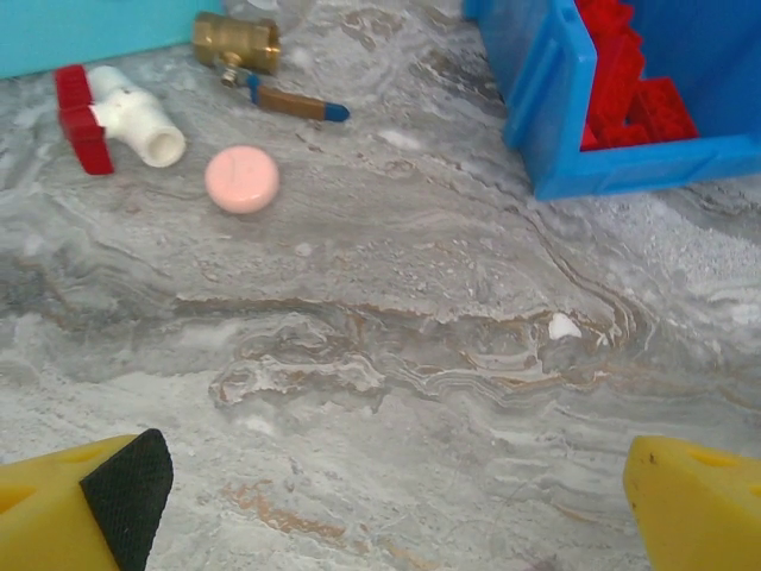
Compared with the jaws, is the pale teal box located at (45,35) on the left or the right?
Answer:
Left.
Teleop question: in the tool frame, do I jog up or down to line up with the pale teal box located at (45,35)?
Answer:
Up.
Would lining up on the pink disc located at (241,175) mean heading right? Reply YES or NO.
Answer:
NO.
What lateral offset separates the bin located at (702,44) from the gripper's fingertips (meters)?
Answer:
Right: 0.221 meters.
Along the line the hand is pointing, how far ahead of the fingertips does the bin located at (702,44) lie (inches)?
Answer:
Approximately 12.1 inches.
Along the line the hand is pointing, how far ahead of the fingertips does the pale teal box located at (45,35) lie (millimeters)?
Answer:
Approximately 297 millimeters.
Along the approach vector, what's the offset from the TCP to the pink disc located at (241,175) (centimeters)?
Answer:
Approximately 24.3 centimeters.
